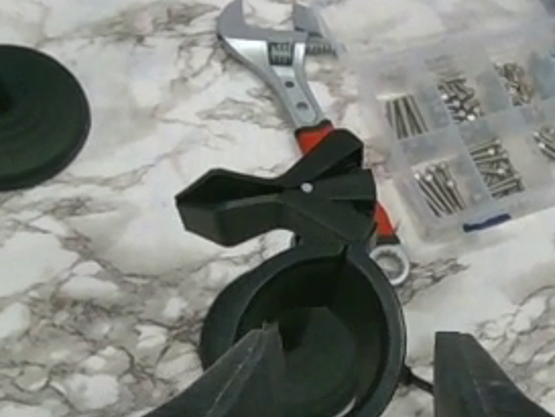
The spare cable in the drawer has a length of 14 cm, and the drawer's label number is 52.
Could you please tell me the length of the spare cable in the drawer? The spare cable in the drawer is 14 cm long.
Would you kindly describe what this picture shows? The picture shows an adjustable wrench with a red and black handle, a clear compartment box of screws, a black round container with an angular black piece by its rim, and a dark round object, all on a marbled surface.
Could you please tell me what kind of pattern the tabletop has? The tabletop has a marble pattern with pale patches and grey-brown veins.
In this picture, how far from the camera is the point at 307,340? 504 mm
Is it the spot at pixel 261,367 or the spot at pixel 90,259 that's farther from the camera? the spot at pixel 90,259
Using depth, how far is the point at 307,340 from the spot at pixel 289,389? 33 mm
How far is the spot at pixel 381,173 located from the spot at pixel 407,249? 61 mm
